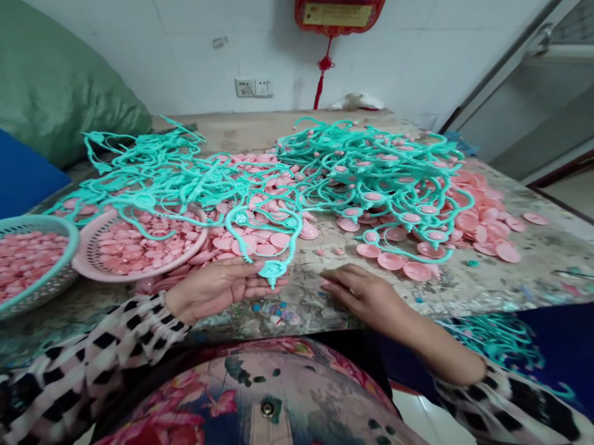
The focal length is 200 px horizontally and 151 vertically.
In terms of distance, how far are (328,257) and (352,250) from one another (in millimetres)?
55

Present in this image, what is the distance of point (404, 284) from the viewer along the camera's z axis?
0.39m

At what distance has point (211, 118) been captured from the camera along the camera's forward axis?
93.4cm

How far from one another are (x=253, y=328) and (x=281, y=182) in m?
0.43

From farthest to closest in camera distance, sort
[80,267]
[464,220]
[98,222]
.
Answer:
[464,220] > [98,222] > [80,267]

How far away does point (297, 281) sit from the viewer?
0.36m

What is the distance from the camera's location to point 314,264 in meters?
0.39

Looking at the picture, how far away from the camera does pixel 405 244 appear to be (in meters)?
0.45

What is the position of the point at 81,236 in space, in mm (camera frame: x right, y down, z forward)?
(-379, 34, 294)

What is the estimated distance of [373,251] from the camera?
0.41m

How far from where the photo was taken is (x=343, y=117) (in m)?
1.01

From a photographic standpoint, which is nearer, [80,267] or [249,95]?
[80,267]

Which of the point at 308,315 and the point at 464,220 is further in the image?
the point at 464,220

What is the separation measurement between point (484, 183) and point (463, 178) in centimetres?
6.4

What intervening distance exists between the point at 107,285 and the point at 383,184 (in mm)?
608

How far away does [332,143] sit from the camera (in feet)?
1.73

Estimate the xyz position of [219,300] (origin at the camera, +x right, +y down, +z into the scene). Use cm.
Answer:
(-9.6, 12.8, 22.8)

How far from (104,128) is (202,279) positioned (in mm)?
730

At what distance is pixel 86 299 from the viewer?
11.95 inches

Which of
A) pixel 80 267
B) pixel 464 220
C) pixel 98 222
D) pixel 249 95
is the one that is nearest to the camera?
pixel 80 267

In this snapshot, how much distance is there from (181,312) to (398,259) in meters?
0.38

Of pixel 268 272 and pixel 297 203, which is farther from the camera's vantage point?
pixel 297 203

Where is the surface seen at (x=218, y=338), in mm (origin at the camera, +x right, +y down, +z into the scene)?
(-121, 236, 286)
